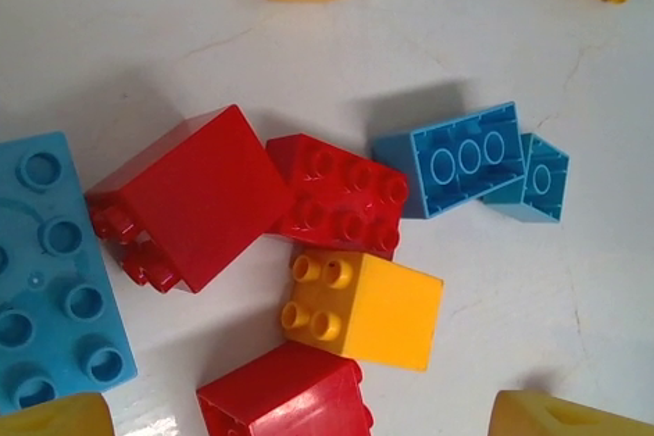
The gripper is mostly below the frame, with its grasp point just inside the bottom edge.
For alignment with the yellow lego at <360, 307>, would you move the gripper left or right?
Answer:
Right
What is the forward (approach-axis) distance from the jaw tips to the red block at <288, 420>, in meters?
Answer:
Around 0.041 meters
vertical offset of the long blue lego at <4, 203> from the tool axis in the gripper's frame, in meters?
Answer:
Up by 0.023 meters
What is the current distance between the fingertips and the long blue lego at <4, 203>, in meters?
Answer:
Around 0.079 meters
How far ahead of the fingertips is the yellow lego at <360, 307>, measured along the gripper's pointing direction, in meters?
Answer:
Around 0.066 meters
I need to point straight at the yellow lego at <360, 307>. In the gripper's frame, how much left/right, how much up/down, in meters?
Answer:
Right by 0.019 meters, then down by 0.023 meters
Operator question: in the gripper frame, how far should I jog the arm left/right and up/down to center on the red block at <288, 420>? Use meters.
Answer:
Left by 0.003 meters, then down by 0.042 meters
